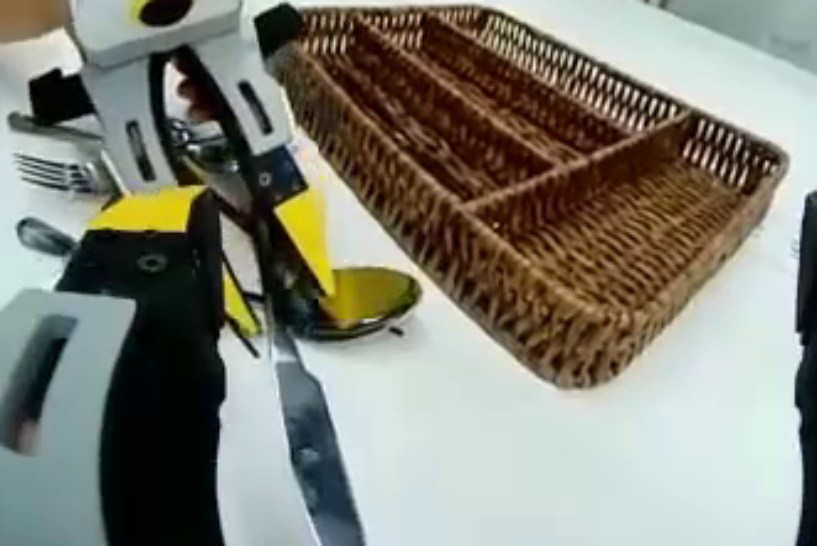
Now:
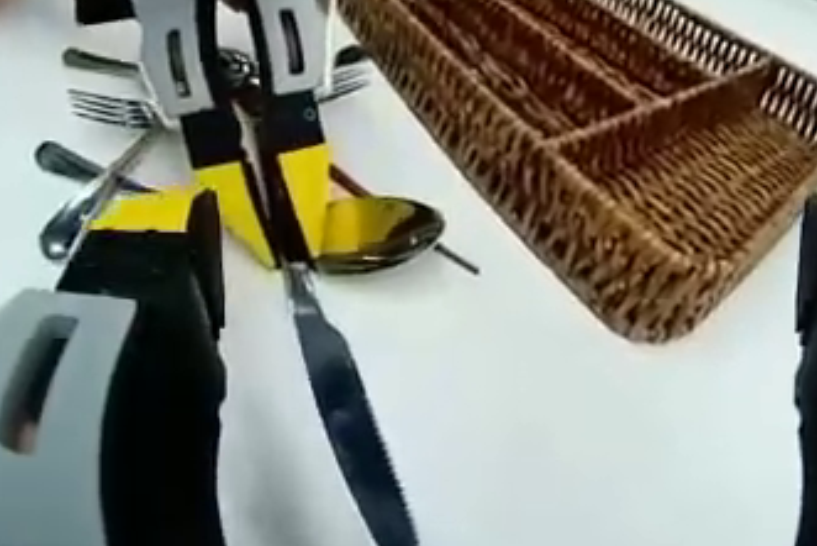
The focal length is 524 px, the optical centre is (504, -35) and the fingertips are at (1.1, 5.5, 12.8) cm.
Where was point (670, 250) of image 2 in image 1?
[584, 304]
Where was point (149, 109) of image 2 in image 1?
[89, 174]
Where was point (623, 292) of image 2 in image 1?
[546, 342]
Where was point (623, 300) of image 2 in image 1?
[546, 349]
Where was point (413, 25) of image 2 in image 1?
[336, 94]
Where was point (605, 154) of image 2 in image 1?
[526, 213]
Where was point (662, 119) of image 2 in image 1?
[582, 177]
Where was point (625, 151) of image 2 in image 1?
[545, 209]
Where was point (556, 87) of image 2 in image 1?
[477, 149]
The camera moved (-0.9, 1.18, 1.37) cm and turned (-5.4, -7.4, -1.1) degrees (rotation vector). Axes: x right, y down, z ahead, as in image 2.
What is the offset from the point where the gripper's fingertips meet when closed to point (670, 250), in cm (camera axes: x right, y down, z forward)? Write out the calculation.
Same point in image 1: (584, 304)
Lens distortion: too large to triangulate
Depth by eye ~ 16.2 cm
Right of the camera ~ 6.0 cm
Down from the camera ~ 10.3 cm
Offset = (right, down, depth) - fingertips = (6.0, 10.3, 16.2) - (1.1, 5.5, 12.8) = (4.9, 4.8, 3.4) cm
Would closing now pinch that exact spot? no
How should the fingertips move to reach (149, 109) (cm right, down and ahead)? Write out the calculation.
Same point in image 1: (89, 174)
Lens distortion: too large to triangulate
Depth by eye ~ 22.1 cm
Right of the camera ~ -18.6 cm
Down from the camera ~ 7.6 cm
Offset = (right, down, depth) - fingertips = (-18.6, 7.6, 22.1) - (1.1, 5.5, 12.8) = (-19.7, 2.1, 9.3) cm
Would closing now pinch that exact spot? no
